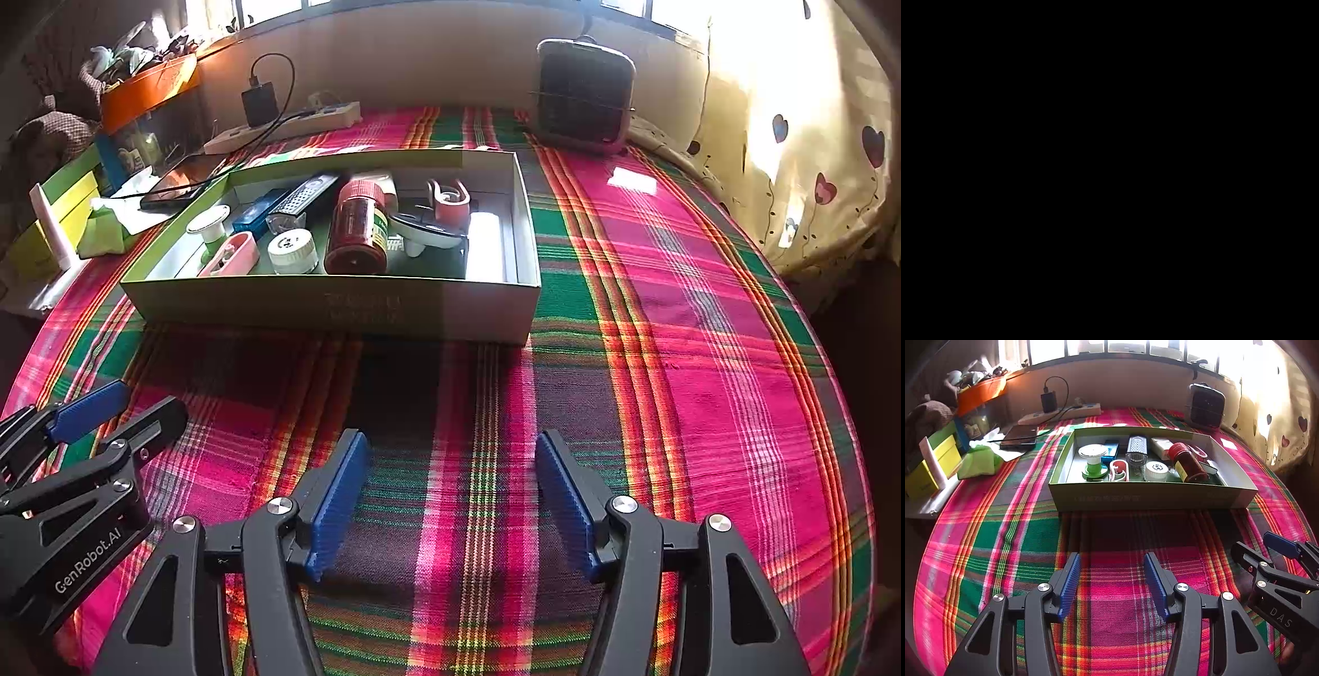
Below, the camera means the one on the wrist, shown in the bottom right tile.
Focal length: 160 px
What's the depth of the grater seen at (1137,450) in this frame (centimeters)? 19.2 cm
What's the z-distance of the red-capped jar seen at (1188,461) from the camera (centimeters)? 16.4 cm
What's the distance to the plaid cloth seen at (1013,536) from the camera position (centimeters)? 14.1 cm
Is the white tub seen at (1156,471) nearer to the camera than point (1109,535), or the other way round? point (1109,535)
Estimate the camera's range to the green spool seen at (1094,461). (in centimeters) 17.7 cm
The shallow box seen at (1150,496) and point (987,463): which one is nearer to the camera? the shallow box seen at (1150,496)
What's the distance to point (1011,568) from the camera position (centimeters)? 11.9 cm
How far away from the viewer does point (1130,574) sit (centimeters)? 11.9 cm
